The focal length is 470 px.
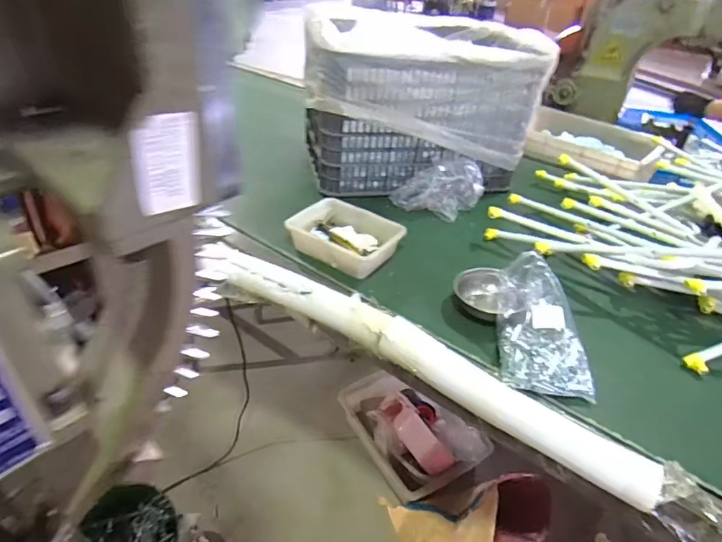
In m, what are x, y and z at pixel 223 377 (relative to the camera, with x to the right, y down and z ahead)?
(-0.478, 0.369, 1.625)

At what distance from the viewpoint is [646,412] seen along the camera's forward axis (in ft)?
3.026

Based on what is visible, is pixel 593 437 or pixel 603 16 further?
pixel 603 16

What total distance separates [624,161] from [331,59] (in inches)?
41.99

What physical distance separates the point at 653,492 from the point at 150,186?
77.4cm

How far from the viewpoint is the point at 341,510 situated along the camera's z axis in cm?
153.7

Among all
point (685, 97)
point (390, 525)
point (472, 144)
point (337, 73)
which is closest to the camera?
point (337, 73)

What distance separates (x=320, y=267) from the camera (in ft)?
3.527

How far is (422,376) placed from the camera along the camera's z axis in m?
0.873

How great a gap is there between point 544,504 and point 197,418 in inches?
43.16

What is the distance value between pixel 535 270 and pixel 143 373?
0.778m

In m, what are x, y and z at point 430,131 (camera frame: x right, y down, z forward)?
(0.184, -0.368, 1.243)

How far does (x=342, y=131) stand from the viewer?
1.206 metres

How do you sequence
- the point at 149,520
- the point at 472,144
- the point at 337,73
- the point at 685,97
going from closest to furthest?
the point at 149,520, the point at 337,73, the point at 472,144, the point at 685,97

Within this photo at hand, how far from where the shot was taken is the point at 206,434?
5.181ft

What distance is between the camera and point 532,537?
120.6 centimetres

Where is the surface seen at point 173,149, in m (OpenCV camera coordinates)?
(-0.082, -0.053, 0.206)

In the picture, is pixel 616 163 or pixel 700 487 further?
pixel 616 163

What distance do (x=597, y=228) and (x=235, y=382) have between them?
4.060 feet

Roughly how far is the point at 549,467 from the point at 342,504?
954mm

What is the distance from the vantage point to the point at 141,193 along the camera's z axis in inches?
8.07

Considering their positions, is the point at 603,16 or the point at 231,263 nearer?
the point at 231,263

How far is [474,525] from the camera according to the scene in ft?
3.810
